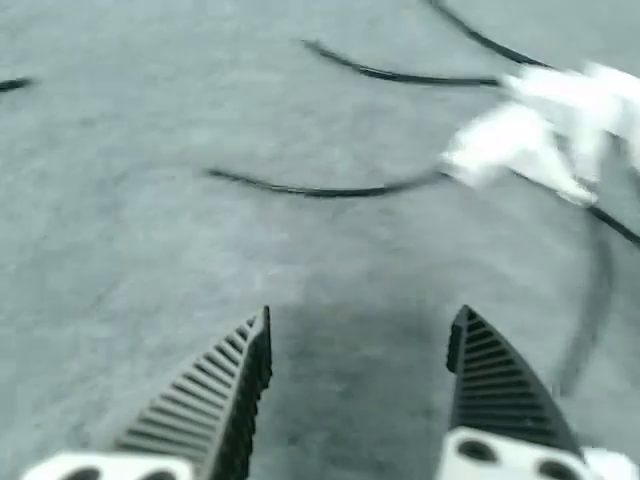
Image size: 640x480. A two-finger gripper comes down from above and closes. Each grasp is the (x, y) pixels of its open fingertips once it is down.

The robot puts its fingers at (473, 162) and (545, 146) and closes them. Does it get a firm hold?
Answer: No

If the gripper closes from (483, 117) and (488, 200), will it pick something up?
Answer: Yes

